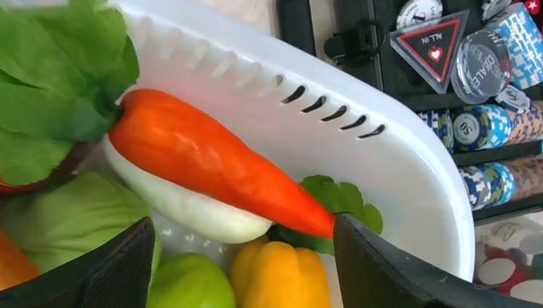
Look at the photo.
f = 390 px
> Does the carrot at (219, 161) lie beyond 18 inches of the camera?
no
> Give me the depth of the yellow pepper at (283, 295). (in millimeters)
249 millimeters, roughly.
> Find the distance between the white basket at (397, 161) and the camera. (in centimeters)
21.0 centimeters from the camera.
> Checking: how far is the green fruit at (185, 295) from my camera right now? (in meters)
Estimated at 0.227 meters.
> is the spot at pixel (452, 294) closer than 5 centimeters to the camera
no
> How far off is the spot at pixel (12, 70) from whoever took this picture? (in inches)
Depth: 5.8 inches.
